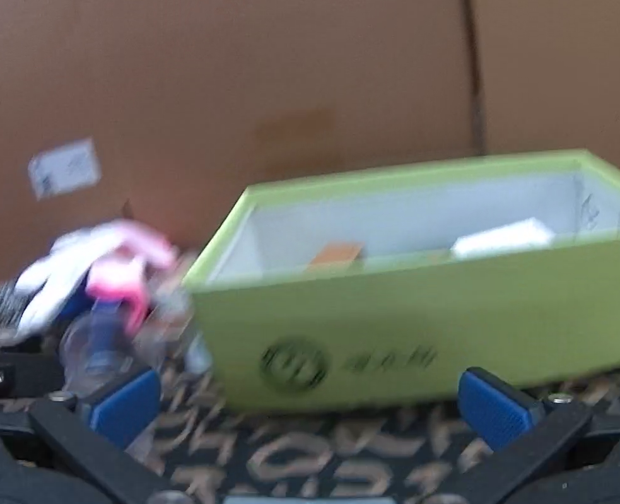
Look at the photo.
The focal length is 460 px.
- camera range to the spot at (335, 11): 14.2 in.
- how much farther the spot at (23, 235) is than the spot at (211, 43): 3.0 in.
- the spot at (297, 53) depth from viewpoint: 14.8 in.
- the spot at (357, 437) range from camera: 9.1 in.
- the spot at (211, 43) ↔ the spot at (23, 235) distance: 11.6 in.
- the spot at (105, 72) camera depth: 15.1 in.
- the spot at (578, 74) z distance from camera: 14.1 in.
